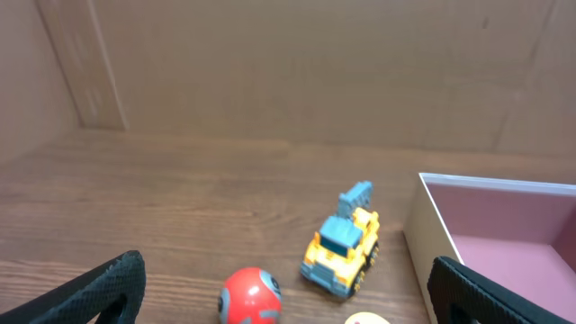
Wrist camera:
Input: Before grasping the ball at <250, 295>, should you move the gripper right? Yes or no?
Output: no
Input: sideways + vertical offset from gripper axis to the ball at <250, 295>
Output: left by 3.2 cm, then down by 13.8 cm
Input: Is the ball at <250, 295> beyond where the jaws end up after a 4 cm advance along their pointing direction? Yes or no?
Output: yes
